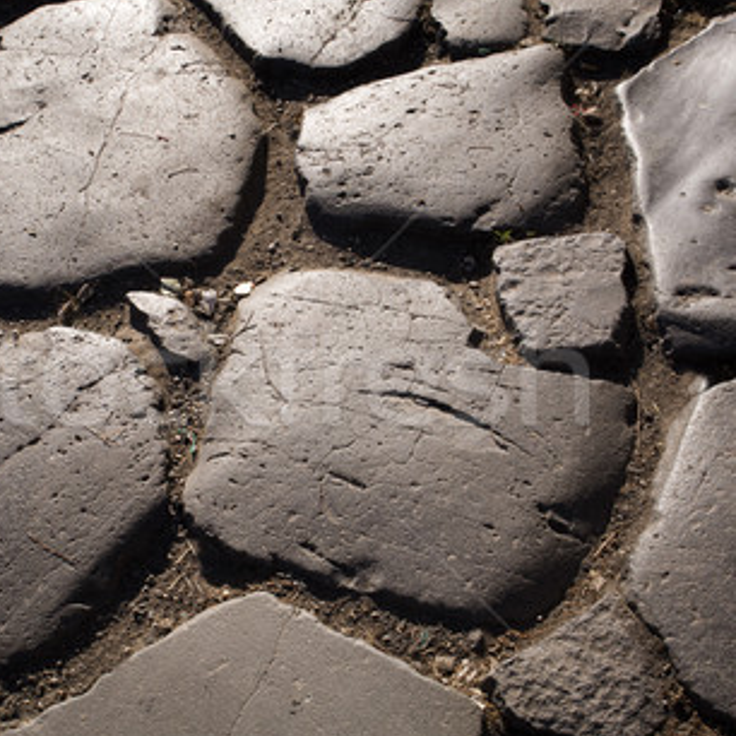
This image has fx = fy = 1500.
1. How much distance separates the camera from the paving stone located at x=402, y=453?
approximately 1.86 metres
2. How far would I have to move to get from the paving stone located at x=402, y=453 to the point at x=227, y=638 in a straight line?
approximately 0.32 metres
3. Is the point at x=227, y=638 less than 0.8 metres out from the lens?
no
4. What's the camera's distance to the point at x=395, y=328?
approximately 1.99 metres
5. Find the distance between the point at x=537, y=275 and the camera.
approximately 2.00 metres
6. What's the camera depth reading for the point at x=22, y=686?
approximately 1.78 metres
